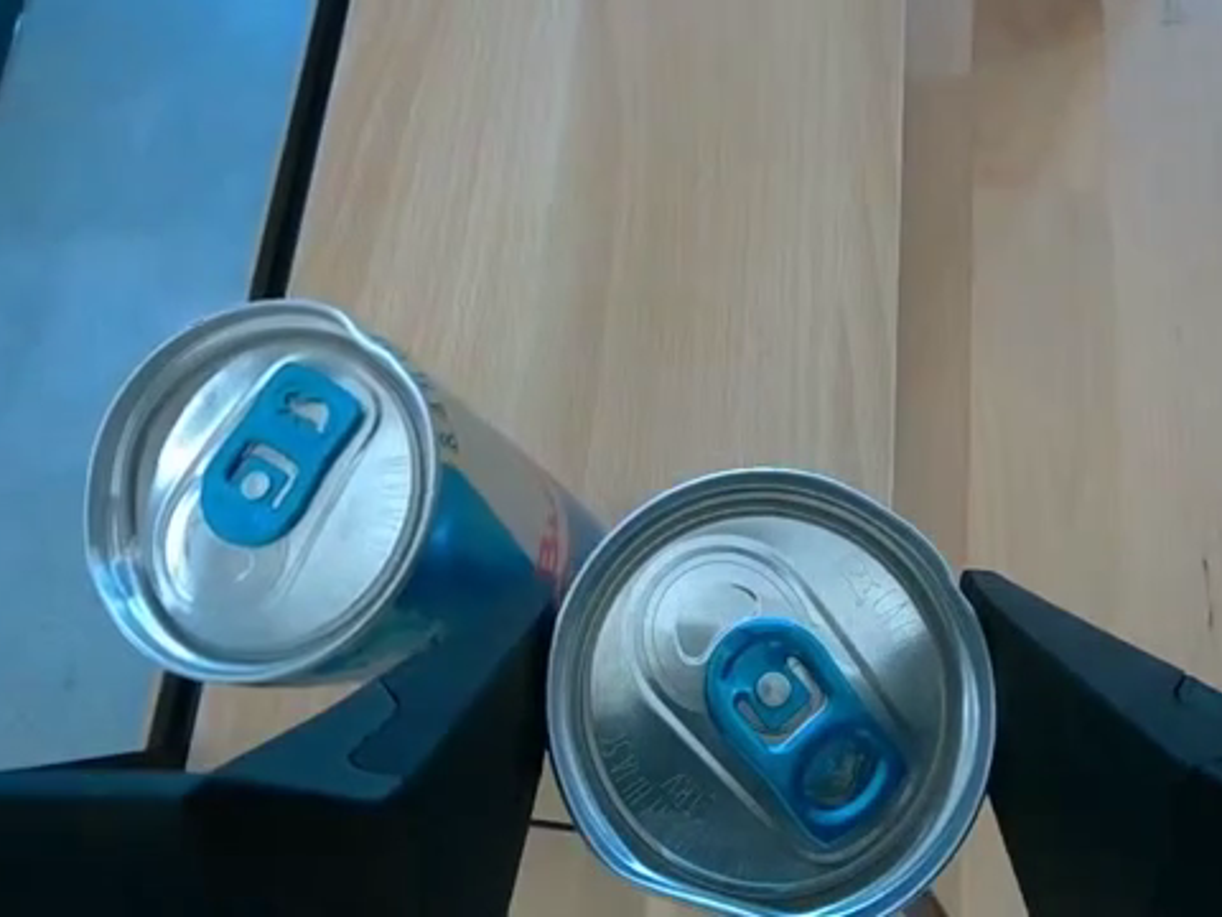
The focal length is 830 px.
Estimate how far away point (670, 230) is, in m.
0.26
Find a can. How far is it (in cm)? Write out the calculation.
Location: (772, 699)
Opposite edges: (548, 691), (991, 691)
Size in pixels = 991 - 548 = 443 px
Physical size ≈ 4.8 cm
Depth = focal length · physical size / size in pixels = 830 · 4.8 / 443 = 9.0 cm
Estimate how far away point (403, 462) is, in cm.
10.7
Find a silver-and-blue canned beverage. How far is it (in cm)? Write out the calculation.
Location: (327, 520)
Opposite edges: (196, 675), (431, 384)
Size in pixels = √((431 - 196)² + (675 - 384)²) = 374 px
Physical size ≈ 4.6 cm
Depth = focal length · physical size / size in pixels = 830 · 4.6 / 374 = 10.2 cm
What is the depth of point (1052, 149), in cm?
30.0
